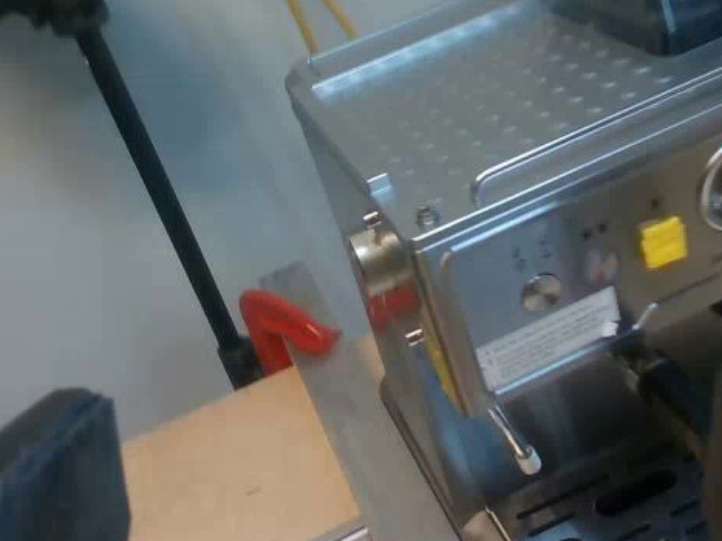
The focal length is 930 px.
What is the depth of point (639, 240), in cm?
41.5
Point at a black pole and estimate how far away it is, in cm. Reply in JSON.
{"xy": [158, 197], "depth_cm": 104.7}
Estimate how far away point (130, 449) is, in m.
0.848
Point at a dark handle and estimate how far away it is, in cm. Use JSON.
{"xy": [660, 385], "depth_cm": 45.9}
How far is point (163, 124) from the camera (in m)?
1.212
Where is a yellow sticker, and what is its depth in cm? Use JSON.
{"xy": [664, 241], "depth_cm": 41.6}
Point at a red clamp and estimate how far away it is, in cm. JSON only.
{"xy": [289, 323], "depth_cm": 82.4}
